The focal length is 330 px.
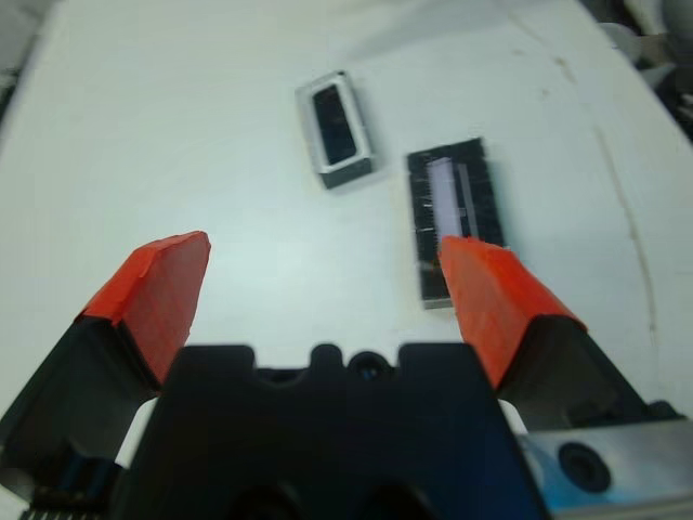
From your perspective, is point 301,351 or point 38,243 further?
point 38,243

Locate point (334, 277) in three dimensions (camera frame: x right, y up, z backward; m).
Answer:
(0.006, -0.004, -0.254)

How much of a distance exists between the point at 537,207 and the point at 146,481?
252mm

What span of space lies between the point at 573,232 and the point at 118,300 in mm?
246

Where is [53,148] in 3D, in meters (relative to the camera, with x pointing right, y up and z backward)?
(-0.405, 0.184, -0.478)

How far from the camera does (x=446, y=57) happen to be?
282 millimetres

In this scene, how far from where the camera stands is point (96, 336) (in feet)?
0.23

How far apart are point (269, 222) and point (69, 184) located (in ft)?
1.08

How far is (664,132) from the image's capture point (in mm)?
205

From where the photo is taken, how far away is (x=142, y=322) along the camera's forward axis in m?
0.08

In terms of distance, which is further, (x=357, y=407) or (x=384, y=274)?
(x=384, y=274)

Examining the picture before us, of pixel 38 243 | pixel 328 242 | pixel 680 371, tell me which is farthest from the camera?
pixel 38 243

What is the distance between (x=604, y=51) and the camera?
0.23 metres

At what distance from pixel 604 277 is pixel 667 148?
98mm

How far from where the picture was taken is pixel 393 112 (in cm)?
28.4

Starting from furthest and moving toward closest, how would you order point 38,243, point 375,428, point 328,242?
point 38,243 > point 328,242 > point 375,428

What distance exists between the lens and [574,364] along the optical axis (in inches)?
2.63

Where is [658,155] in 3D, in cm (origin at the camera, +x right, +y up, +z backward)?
(21.4, 7.5, -20.2)

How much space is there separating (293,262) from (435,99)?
181 millimetres

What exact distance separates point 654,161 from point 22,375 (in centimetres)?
58.1

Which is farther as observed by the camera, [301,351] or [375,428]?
[301,351]

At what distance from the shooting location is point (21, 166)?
0.50 meters

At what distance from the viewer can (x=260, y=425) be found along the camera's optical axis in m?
0.05
